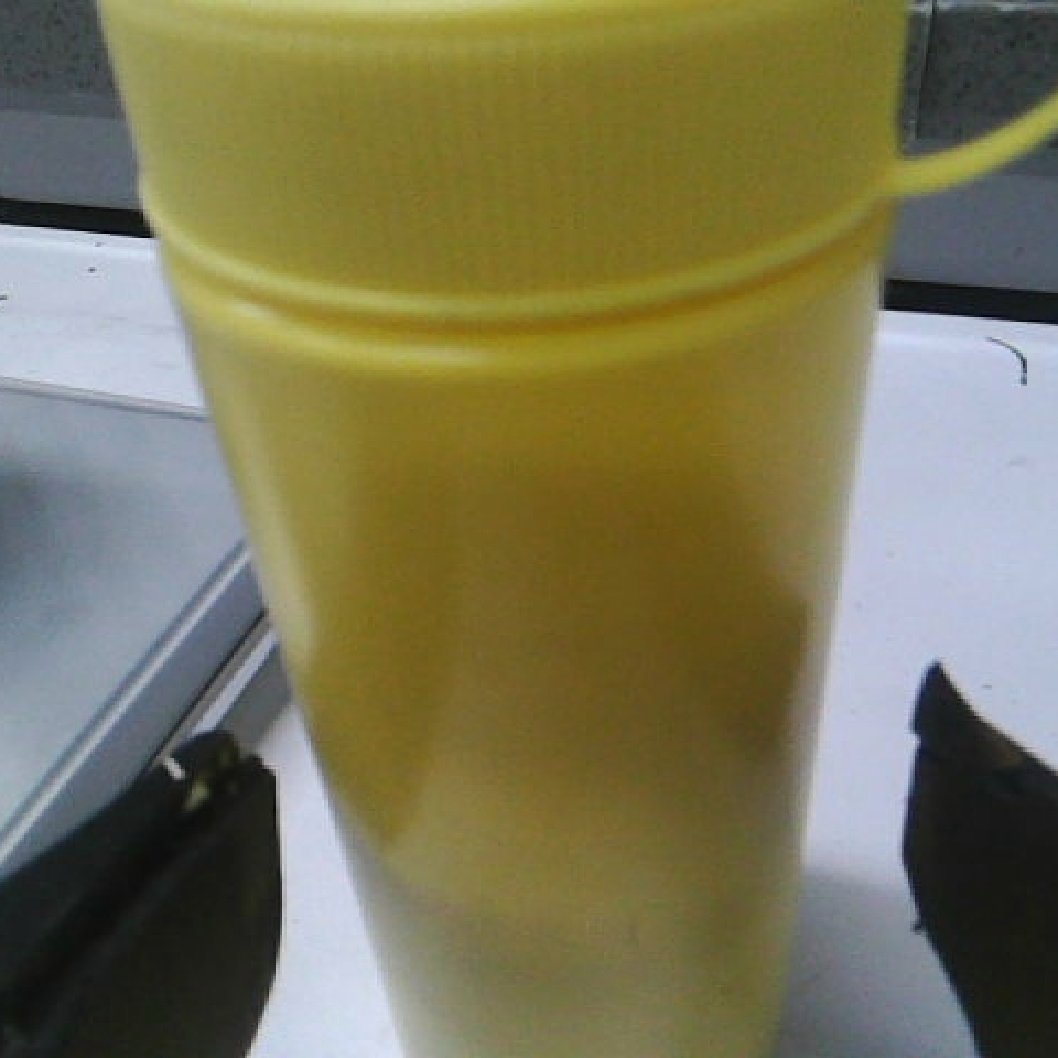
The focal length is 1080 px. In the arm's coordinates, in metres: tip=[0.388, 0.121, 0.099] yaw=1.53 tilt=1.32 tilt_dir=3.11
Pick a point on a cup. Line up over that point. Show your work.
Cup: at (521, 265)
Where the gripper would land: (602, 965)
Error right in the image ≈ -0.002 m
Error up in the image ≈ -0.007 m, ignoring height (the point only appears above the landing spot because of the viewpoint)
Image right, in the arm's axes = (cos(yaw), sin(yaw)) = (cos(1.53), sin(1.53)) = (0.041, 0.999)
Image up, in the arm's axes = (-sin(yaw), cos(yaw)) = (-0.999, 0.041)
Move = error right · image right + error up · image up = -0.002 · (0.041, 0.999) + (-0.007) · (-0.999, 0.041) = (0.007, -0.002) m
Goal = tip + move = (0.388, 0.121) + (0.007, -0.002) = (0.395, 0.119) m
Length of the move = √(0.007² + (-0.002)²) = 0.007 m
Lined up before the move (within 0.02 m)? 0.007 < 0.02, so yes
